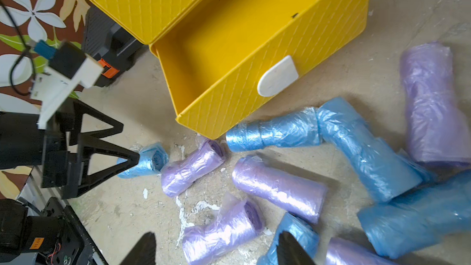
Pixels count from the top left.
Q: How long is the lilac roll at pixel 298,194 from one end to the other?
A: 10.0cm
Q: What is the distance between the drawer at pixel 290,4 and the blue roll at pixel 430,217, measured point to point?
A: 23.1cm
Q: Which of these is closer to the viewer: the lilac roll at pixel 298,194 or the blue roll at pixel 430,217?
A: the blue roll
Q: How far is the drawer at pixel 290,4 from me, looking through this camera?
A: 25.4cm
